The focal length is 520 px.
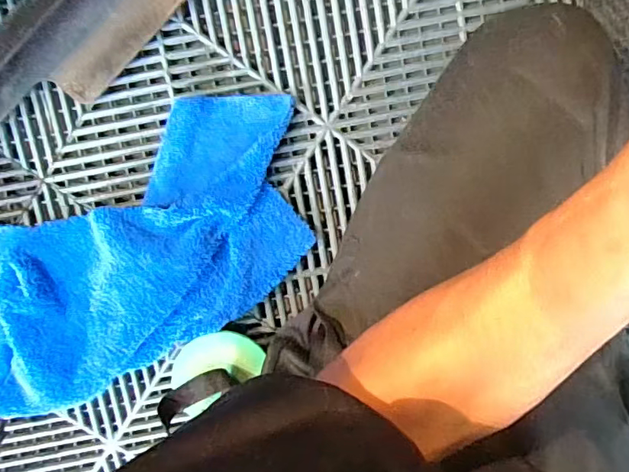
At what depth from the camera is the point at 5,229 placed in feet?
1.649

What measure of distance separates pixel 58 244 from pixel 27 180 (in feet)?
0.238

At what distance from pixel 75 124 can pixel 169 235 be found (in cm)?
14.6

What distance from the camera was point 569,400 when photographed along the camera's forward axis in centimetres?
40.4

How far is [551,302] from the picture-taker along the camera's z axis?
0.232 metres

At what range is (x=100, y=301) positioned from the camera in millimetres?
493

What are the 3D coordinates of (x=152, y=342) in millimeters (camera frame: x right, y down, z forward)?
(-155, 102, 495)

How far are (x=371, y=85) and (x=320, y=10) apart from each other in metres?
0.084

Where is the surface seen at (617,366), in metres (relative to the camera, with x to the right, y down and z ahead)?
(0.292, 0.125, 0.517)

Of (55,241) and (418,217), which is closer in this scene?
(418,217)

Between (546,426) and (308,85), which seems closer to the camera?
(546,426)

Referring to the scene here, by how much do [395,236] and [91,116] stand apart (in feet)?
1.026

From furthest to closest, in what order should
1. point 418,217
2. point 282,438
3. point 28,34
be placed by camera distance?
point 28,34, point 418,217, point 282,438

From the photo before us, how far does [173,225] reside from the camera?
1.558ft

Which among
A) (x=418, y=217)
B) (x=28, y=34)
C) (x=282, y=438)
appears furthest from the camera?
(x=28, y=34)

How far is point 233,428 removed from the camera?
246 millimetres

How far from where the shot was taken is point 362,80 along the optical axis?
19.82 inches

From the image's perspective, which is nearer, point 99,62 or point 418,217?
point 418,217

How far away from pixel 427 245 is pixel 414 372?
0.141 metres

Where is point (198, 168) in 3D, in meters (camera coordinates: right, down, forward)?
(-0.108, -0.063, 0.485)

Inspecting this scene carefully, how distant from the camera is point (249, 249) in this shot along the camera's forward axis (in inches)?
19.75

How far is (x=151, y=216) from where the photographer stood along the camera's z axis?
0.475 meters

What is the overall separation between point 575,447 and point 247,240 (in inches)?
12.52
